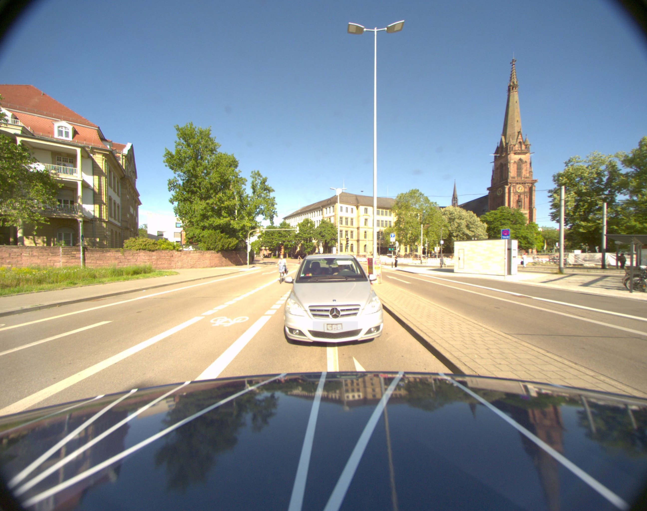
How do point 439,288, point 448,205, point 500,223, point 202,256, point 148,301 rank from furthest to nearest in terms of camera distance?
point 500,223
point 448,205
point 202,256
point 439,288
point 148,301

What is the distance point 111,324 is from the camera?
602 centimetres

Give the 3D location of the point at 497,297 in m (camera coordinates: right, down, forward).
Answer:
(7.16, 1.62, 9.39)

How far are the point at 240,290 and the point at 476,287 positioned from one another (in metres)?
12.6

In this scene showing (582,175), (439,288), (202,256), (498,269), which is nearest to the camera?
(439,288)

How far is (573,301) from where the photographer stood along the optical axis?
8.55 m

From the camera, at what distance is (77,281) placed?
41.9ft

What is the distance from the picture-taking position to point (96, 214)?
96.7ft

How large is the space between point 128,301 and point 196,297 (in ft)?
8.39

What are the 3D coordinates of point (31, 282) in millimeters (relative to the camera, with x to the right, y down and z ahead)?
(-14207, 1181, 11008)

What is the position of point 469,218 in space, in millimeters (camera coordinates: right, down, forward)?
(40629, -11057, 63816)

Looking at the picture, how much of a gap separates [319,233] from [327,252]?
6.58m

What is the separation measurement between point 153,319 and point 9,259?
74.1 ft

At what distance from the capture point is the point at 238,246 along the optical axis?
1427 inches

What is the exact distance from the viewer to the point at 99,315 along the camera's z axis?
23.0ft

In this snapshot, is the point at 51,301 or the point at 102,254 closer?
the point at 51,301

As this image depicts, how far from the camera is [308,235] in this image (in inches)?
3069

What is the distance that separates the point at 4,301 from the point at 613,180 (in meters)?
72.1

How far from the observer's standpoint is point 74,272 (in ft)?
42.3

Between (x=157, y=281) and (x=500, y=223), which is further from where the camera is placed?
(x=500, y=223)

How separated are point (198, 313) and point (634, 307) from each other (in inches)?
548

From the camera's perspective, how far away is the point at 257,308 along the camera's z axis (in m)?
7.49

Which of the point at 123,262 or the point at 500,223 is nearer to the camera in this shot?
the point at 123,262
